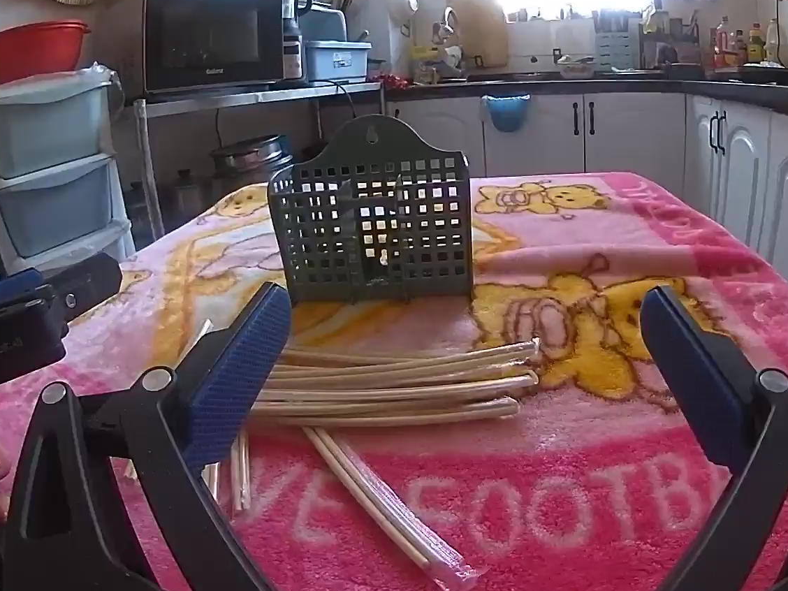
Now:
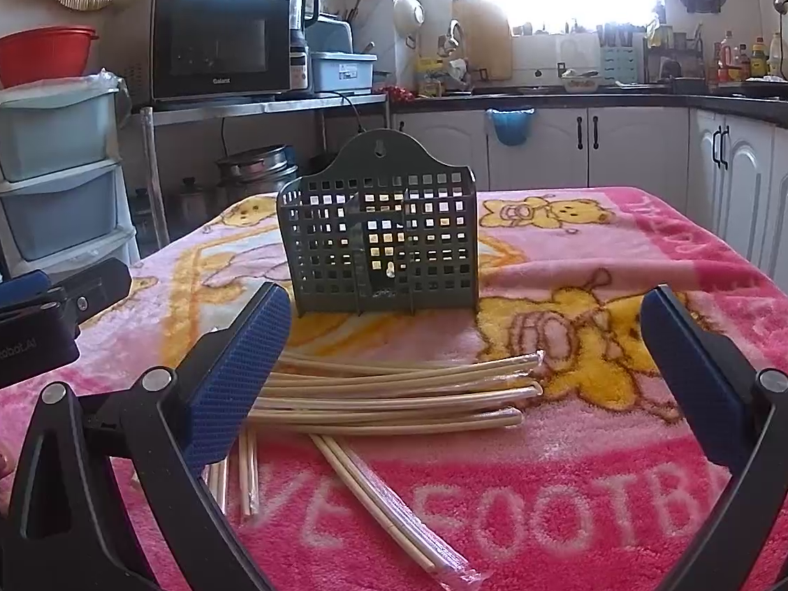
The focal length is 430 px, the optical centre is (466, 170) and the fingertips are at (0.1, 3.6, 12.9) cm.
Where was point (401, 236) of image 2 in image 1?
[394, 223]
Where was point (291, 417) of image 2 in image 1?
[284, 409]
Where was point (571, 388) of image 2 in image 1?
[568, 376]
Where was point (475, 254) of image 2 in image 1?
[469, 240]
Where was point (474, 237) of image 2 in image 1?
[468, 223]
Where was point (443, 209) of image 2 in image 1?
[436, 195]
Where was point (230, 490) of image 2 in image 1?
[222, 485]
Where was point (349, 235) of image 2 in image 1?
[342, 222]
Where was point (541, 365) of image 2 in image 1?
[538, 353]
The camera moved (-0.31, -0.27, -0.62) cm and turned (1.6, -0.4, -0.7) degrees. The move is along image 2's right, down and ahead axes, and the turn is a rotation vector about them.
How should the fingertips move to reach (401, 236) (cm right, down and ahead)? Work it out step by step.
In image 1: (394, 223)
Lens distortion: small
Corrected for the turn = (394, 223) rotated by (-1.6, 0.4, 0.7) degrees = (396, 234)
Shift in x = 396 - 401 = -5 px, too small to triangulate
Estimated depth ≈ 36.5 cm
Right of the camera = (x - centre x) * depth / focal length = (401 - 466) * 36.5 / 430 = -5.5 cm
Down from the camera = (y - centre y) * depth / focal length = (236 - 170) * 36.5 / 430 = 5.6 cm
From the fingertips = (right, down, depth) - fingertips = (-5.5, 5.6, 36.5) - (0.1, 3.6, 12.9) = (-5.6, 2.0, 23.6) cm
Between the fingers? no
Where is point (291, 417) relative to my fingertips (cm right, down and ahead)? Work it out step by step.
In image 1: (284, 409)
Lens distortion: too large to triangulate
Estimated depth ≈ 21.0 cm
Right of the camera ≈ -10.4 cm
Down from the camera ≈ 14.7 cm
From the fingertips = (right, down, depth) - fingertips = (-10.4, 14.7, 21.0) - (0.1, 3.6, 12.9) = (-10.5, 11.1, 8.1) cm
Between the fingers? no
